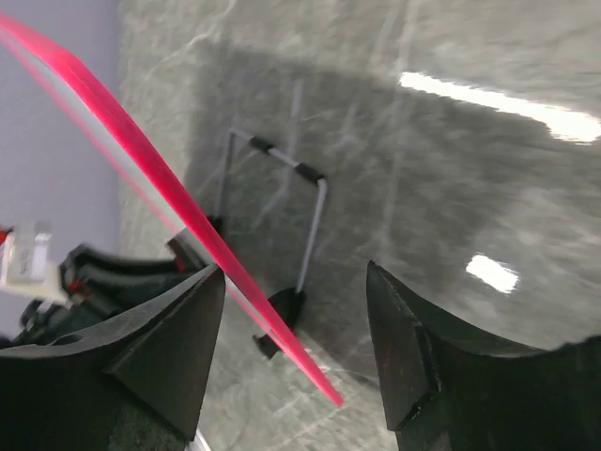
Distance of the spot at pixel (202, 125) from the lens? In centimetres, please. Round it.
About 43cm from the camera.
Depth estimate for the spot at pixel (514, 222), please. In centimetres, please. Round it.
It's about 19cm away.
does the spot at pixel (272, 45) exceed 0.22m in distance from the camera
yep
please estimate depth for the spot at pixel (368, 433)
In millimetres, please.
That's 297mm.
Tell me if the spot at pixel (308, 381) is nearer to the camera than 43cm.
yep
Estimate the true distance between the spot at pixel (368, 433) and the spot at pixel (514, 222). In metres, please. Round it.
That's roughly 0.21m.
